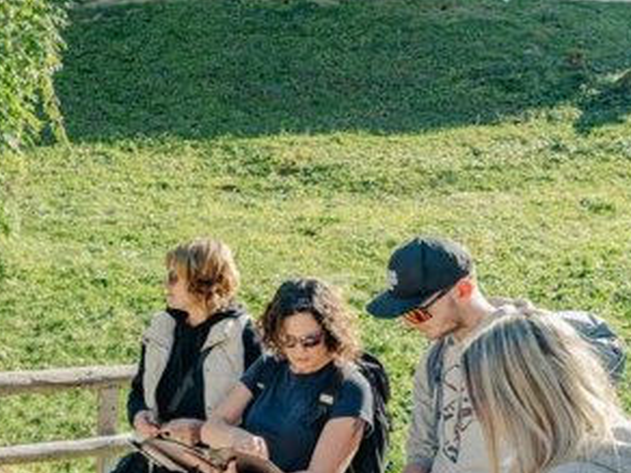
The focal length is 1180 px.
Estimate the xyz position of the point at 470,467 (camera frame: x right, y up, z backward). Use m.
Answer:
(0.54, -0.82, -4.26)

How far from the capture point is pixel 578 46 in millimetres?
35954

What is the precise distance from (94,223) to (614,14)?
23775 millimetres

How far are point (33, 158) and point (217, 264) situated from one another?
23.4 metres

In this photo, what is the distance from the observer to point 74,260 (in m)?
19.7

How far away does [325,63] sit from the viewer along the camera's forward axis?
116 ft

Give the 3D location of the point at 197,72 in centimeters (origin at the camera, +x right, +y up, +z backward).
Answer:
(-347, 475, -3432)

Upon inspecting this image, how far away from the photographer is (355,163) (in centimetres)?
2741

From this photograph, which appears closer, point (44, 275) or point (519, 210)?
point (44, 275)

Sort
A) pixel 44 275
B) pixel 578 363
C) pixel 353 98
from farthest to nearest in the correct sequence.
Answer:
pixel 353 98
pixel 44 275
pixel 578 363

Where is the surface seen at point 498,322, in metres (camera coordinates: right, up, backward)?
(0.45, -0.22, -3.04)

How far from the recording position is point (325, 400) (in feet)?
14.4

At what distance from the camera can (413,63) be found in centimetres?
3509

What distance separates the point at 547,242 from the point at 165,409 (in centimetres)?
1617

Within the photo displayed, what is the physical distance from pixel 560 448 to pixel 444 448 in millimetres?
1565

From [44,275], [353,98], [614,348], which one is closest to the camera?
[614,348]

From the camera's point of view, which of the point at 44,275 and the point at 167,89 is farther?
the point at 167,89

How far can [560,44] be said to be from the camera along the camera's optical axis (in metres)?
36.2

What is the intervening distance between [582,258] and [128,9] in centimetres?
2403

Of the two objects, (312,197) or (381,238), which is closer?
(381,238)

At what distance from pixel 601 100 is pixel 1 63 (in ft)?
71.3

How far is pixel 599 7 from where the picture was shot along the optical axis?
4140 cm

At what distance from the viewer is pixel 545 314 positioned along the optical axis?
311 centimetres
